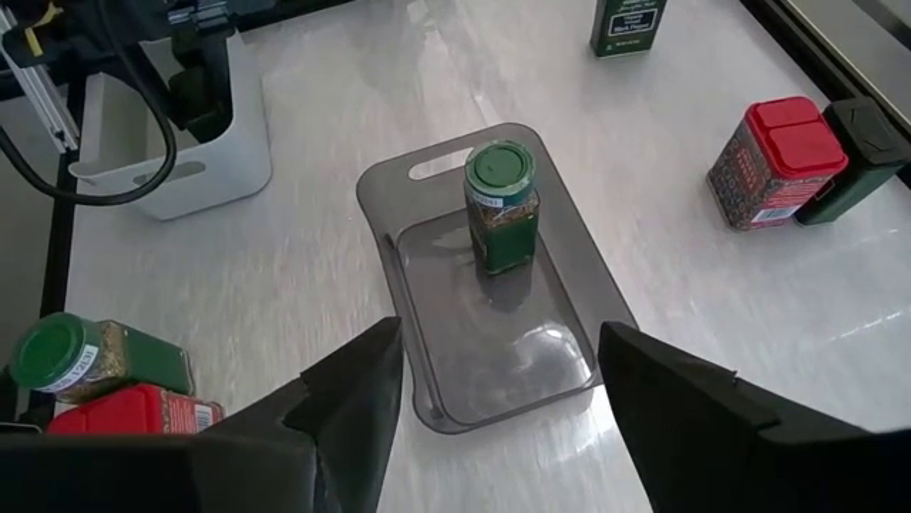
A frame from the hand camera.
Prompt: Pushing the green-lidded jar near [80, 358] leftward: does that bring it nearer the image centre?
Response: no

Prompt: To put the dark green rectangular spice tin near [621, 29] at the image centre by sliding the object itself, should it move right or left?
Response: left

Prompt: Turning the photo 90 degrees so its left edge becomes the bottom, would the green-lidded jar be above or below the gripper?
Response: below

